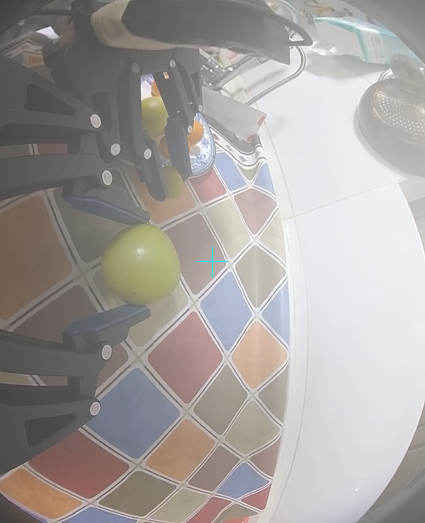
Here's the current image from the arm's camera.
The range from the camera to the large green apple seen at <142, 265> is 10.4 centimetres.
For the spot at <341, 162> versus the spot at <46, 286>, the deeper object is the spot at <341, 162>.
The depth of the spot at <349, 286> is 20.7 centimetres.
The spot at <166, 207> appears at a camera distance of 19.7 centimetres.
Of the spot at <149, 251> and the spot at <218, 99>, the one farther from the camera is the spot at <218, 99>.
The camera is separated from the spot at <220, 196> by 26.8 centimetres.
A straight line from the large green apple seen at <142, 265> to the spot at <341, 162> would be 33.1 centimetres long.
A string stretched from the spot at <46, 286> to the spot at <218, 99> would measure 39.0 centimetres.
